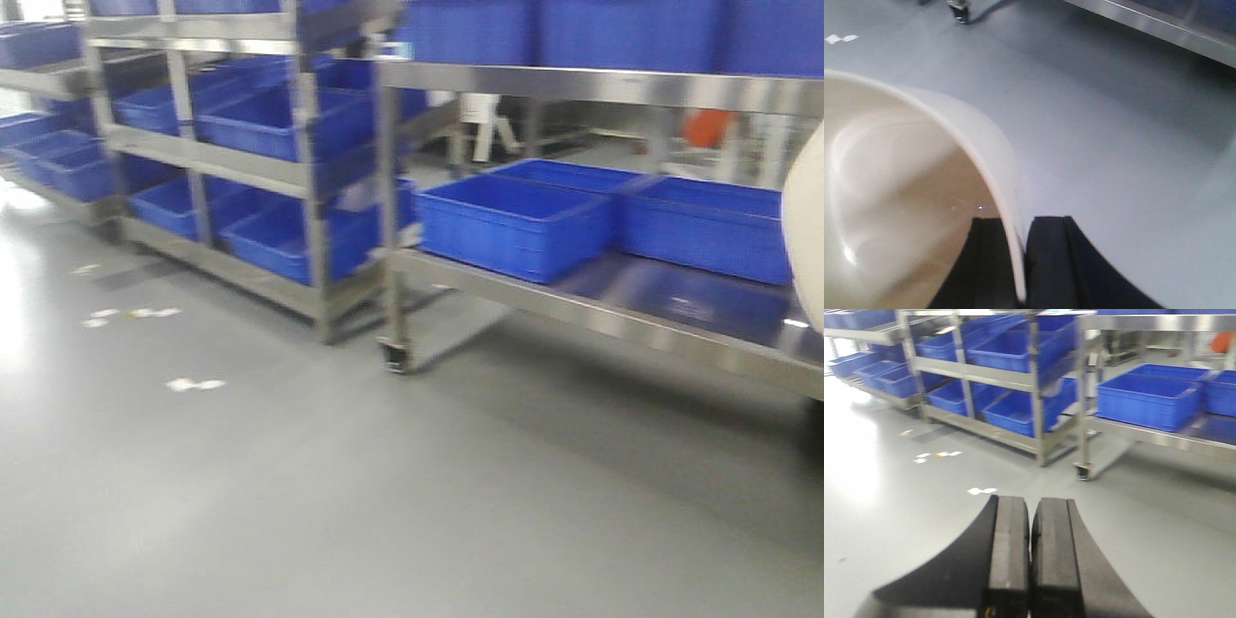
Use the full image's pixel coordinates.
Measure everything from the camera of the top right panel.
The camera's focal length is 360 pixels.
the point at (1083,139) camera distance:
1.31m
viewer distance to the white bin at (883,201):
0.21m
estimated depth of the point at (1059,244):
0.11m
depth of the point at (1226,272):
1.06m
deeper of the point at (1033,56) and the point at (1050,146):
the point at (1033,56)
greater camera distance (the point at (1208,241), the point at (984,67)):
the point at (984,67)
